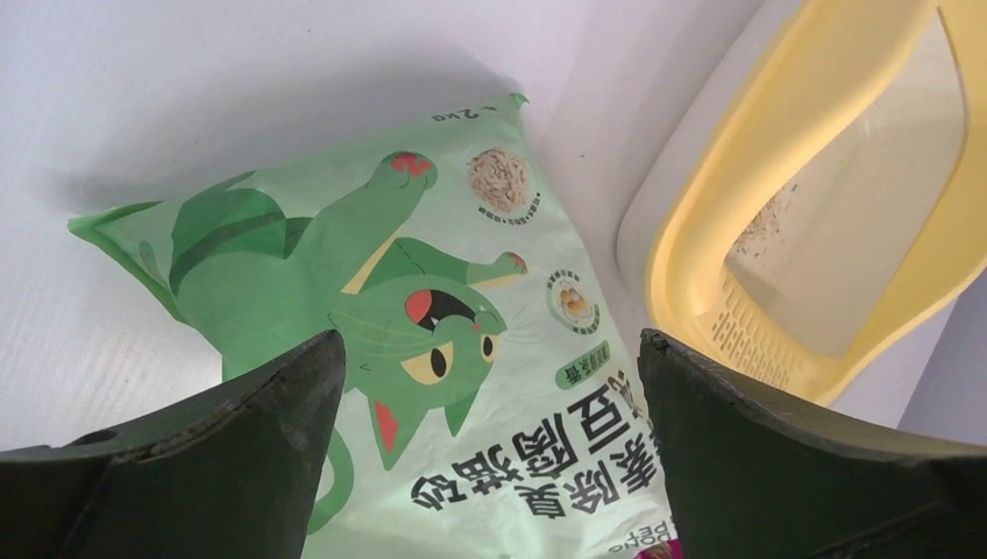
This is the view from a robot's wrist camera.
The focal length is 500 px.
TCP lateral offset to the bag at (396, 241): Left by 0.05 m.
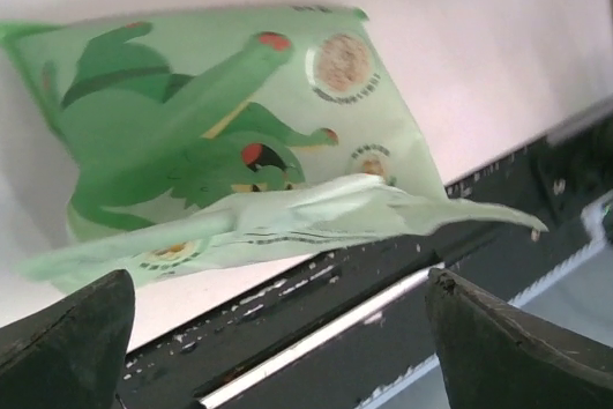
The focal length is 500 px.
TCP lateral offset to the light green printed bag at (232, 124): Left by 0.03 m.
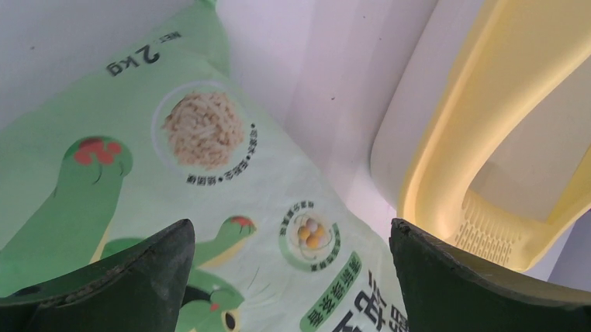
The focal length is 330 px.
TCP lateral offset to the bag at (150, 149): Left by 0.07 m.
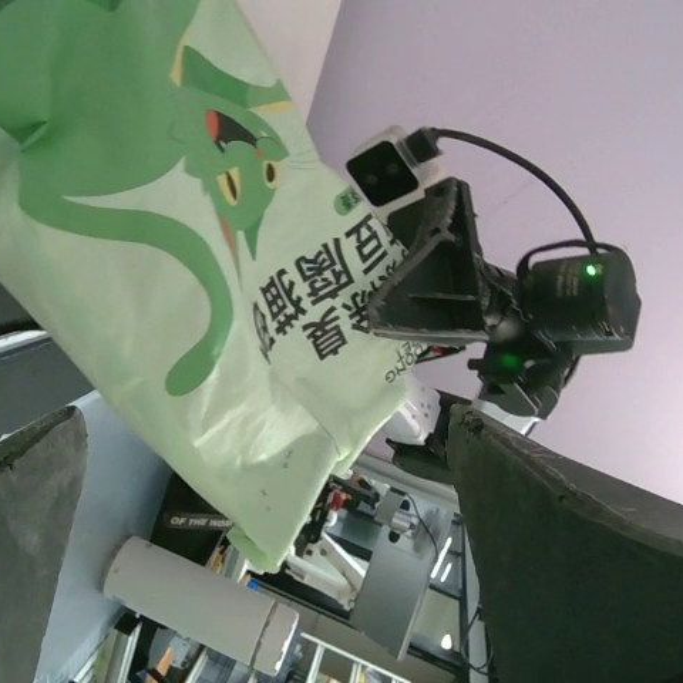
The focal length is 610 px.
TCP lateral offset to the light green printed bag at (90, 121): Left by 0.06 m.
